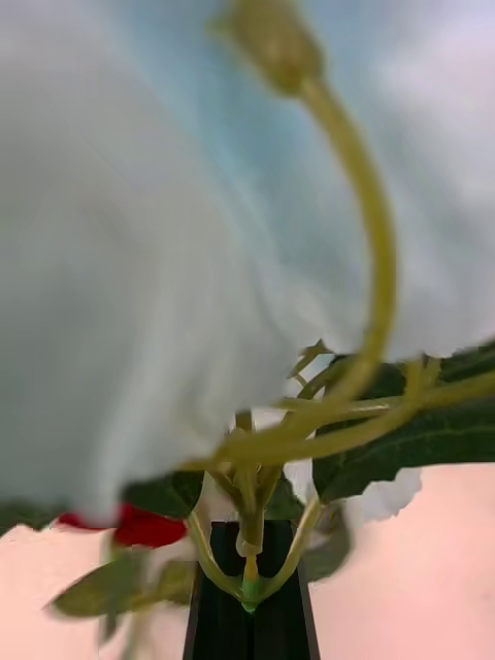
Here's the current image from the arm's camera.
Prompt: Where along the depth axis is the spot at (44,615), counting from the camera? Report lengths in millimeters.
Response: about 319 millimeters

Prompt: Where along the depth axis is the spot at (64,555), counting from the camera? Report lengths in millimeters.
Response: about 309 millimeters

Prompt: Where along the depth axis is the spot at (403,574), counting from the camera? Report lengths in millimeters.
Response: about 185 millimeters

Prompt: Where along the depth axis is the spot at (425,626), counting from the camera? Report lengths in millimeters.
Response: about 180 millimeters

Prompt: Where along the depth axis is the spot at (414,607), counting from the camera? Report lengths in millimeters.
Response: about 183 millimeters

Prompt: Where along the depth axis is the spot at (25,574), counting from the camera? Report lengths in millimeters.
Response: about 334 millimeters

